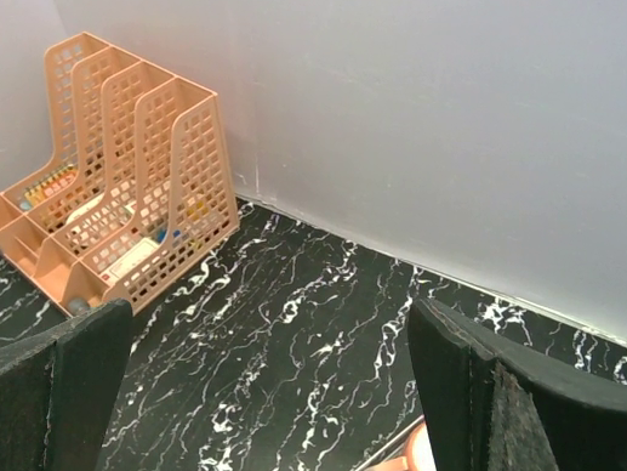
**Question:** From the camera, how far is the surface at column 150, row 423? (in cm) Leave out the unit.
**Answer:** 63.5

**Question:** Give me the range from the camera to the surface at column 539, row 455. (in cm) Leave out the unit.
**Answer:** 7.5

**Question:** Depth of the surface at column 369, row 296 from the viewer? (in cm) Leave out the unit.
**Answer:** 77.5

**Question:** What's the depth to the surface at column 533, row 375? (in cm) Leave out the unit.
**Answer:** 8.5

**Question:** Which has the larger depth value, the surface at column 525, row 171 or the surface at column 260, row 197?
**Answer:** surface at column 260, row 197

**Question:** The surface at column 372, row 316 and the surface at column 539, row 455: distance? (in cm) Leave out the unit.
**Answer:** 68.3

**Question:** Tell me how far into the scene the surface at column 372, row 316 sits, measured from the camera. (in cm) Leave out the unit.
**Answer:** 75.0

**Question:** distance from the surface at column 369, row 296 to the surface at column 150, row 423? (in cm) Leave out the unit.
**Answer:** 37.7

